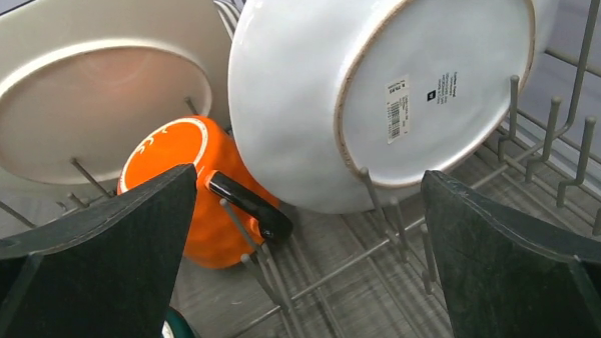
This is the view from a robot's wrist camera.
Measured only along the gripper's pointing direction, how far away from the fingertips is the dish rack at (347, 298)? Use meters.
0.007 m
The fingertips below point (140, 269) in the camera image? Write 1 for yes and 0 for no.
0
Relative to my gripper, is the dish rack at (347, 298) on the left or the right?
Right
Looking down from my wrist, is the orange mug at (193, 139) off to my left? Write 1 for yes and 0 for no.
1
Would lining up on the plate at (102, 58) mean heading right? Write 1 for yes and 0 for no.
0
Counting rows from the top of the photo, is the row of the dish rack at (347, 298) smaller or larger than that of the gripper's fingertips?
Larger
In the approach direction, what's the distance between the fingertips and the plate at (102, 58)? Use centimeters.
14.0 cm
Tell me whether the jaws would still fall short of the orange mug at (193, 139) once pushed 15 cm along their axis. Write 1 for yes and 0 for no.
0
